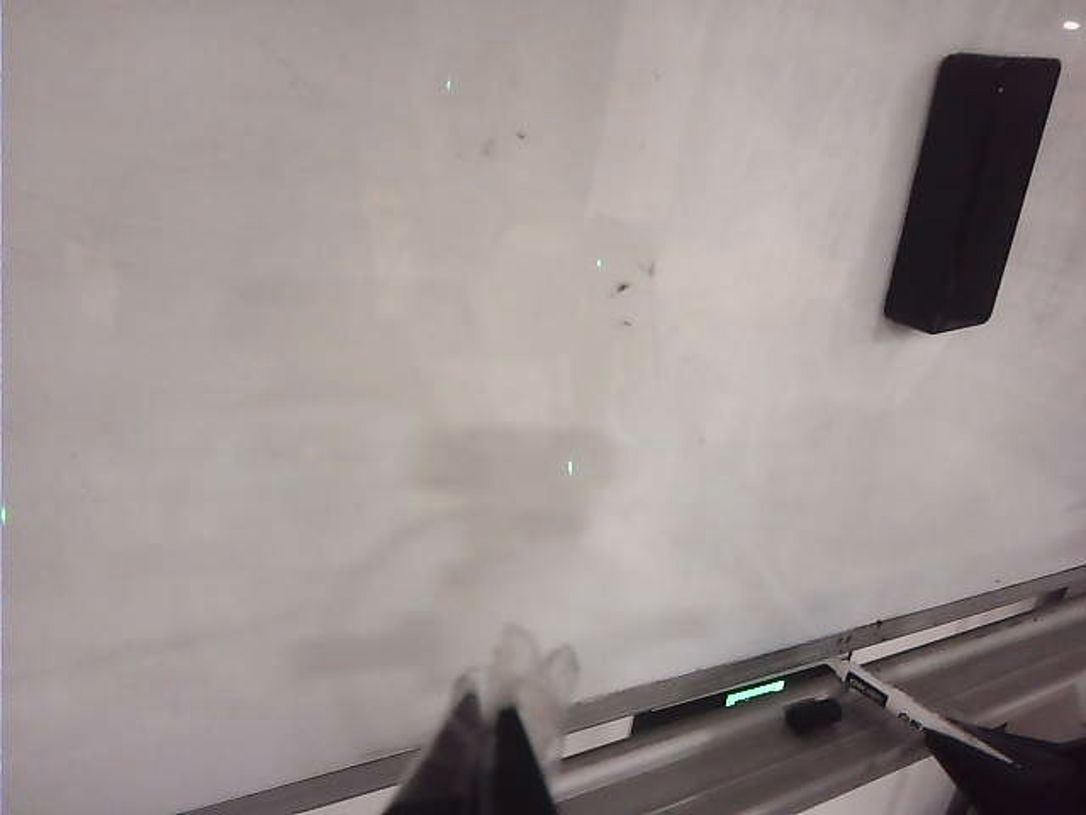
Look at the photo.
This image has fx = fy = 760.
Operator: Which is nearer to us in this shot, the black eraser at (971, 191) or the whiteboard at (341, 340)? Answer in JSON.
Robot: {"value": "whiteboard"}
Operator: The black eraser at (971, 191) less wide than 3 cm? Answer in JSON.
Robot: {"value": false}
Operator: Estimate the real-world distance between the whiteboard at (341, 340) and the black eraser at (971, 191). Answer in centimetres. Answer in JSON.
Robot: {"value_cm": 28.4}
